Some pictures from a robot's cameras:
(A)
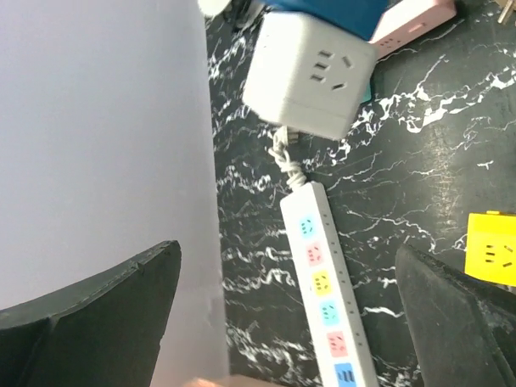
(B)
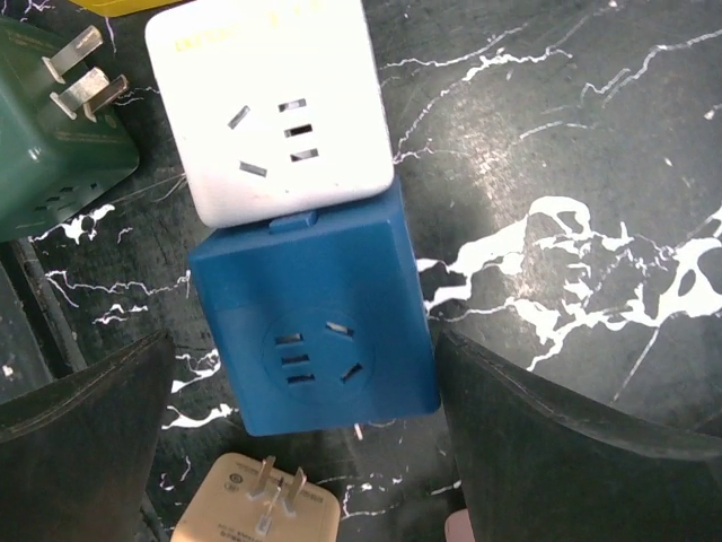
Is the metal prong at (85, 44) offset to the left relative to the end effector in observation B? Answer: Yes
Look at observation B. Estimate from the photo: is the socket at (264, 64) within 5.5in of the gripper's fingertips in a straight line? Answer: Yes
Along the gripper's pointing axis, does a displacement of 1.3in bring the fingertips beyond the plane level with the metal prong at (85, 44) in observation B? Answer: No
